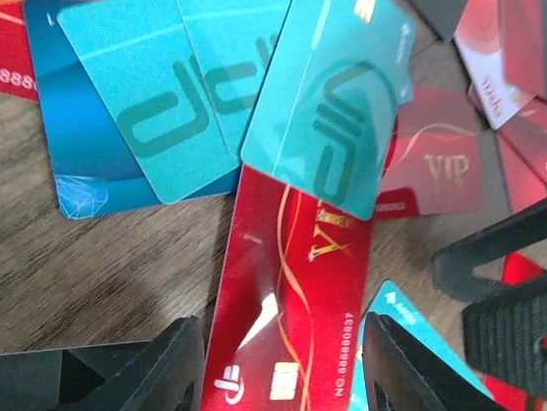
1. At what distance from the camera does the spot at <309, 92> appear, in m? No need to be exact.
0.13 metres
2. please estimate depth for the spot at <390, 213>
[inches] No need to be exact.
6 inches
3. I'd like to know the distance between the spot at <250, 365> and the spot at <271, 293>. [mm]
21 millimetres
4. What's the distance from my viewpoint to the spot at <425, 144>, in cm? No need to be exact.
16 centimetres
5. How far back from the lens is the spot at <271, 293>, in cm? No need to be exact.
12 centimetres
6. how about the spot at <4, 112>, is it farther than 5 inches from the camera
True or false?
false
